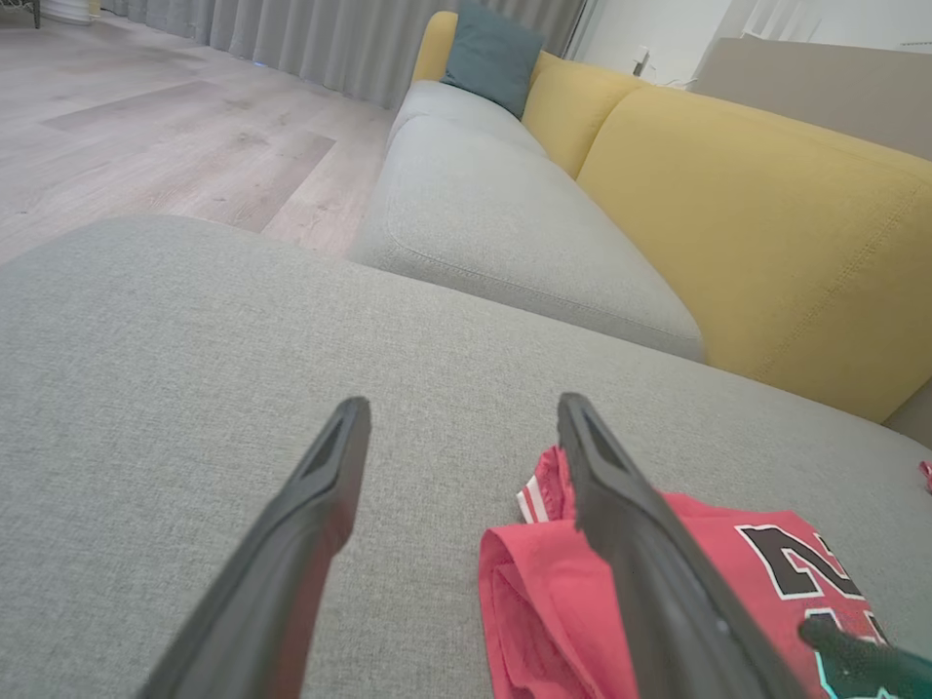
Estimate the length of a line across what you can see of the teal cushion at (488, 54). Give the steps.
True span ≈ 42.4 cm
Opposite edges: (454, 39), (529, 74)
Span in pixels = √((529 − 454)² + (74 − 39)²) = 83 px
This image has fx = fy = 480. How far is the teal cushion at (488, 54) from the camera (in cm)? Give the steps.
Distance = focal length × true span / span in pixels = 480 × 42.4 / 83 = 245.2 cm
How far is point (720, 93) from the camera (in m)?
1.491
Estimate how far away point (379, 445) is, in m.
0.270
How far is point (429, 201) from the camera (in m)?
0.750
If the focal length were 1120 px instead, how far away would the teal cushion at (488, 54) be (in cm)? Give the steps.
Distance = focal length × true span / span in pixels = 1120 × 42.4 / 83 = 572.1 cm
